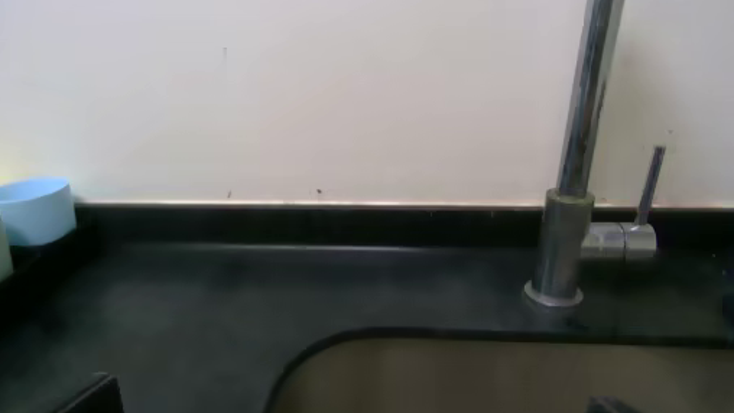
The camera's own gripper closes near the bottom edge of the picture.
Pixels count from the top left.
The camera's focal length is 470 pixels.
| gap fingertips the faucet at x=584, y=139 (centimeters) | 33.5 |
